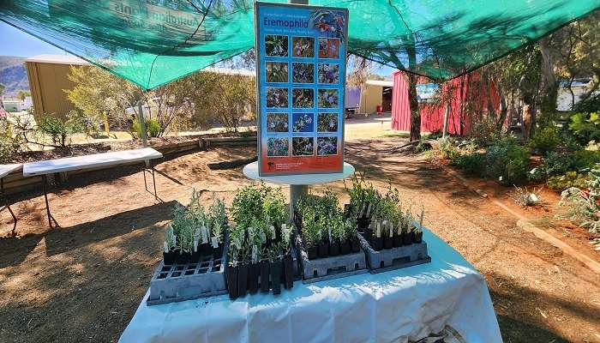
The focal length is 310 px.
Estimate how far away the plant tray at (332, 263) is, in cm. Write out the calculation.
Edge pixels: (299, 259), (365, 259)
Real span ≈ 35.1 cm
Span in pixels = 365 − 299 = 66 px
Depth = focal length × real span / span in pixels = 310 × 35.1 / 66 = 164.9 cm
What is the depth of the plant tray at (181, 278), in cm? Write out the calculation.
Edge pixels: (149, 286), (224, 274)
Real span ≈ 36.2 cm
Span in pixels = √((224 − 149)² + (286 − 274)²) = 76 px
Depth = focal length × real span / span in pixels = 310 × 36.2 / 76 = 147.7 cm
